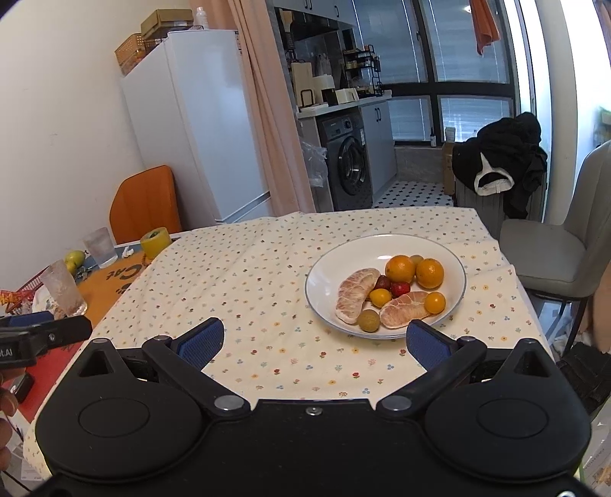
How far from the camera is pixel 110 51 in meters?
0.93

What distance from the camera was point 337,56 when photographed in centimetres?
240.1

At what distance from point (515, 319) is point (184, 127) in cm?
121.1

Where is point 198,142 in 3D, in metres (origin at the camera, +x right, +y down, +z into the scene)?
(-0.468, -0.443, 1.019)

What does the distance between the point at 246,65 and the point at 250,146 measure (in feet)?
1.36

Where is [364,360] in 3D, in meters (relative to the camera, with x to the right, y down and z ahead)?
(0.054, 0.118, 0.296)

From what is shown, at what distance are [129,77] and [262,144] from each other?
2.661ft

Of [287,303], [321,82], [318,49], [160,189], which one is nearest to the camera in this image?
[287,303]

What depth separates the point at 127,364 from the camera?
0.238 ft

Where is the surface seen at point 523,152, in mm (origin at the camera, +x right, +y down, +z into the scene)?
(837, -402, 863)

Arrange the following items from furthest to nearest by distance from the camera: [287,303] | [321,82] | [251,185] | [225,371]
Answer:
[321,82] > [251,185] > [287,303] > [225,371]

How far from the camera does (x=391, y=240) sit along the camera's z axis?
432 mm

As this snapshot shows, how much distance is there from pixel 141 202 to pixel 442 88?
2609 millimetres

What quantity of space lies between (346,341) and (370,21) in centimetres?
314.1

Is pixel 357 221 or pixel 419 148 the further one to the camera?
pixel 419 148

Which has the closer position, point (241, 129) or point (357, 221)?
point (357, 221)

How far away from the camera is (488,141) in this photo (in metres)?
0.97

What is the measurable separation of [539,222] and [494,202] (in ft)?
0.92

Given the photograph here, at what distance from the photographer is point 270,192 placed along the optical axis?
140.2 cm

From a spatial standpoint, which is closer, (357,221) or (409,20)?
(357,221)

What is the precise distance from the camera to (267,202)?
1.40 m

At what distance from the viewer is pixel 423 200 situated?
91.73 inches

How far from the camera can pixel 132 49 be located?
2.951 ft
